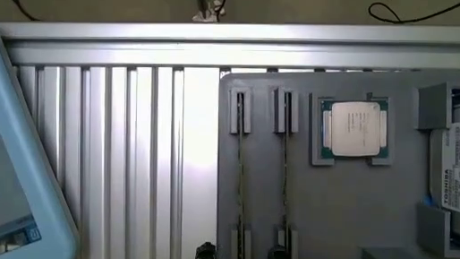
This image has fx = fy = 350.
distance from the square silver processor chip @ (354,126) to the grey plastic holder tray @ (351,205) is roughly 6.5cm
A gripper closing on the square silver processor chip needs an opening of about 4.9cm.
